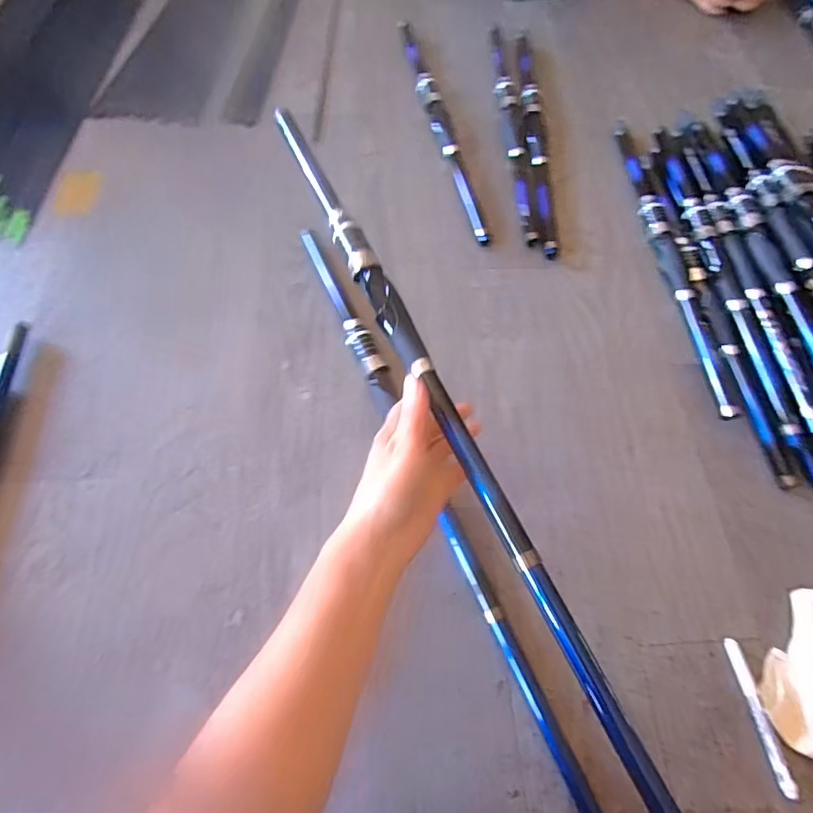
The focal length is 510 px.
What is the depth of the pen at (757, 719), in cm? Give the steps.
Edge pixels: (727, 638), (793, 801)
Real size across the view: about 15.8 cm
Size in the image = sqrt((793 - 727)^2 + (801 - 638)^2) = 176 px
Depth = focal length * real size / size in the image = 510 * 15.8 / 176 = 45.8 cm
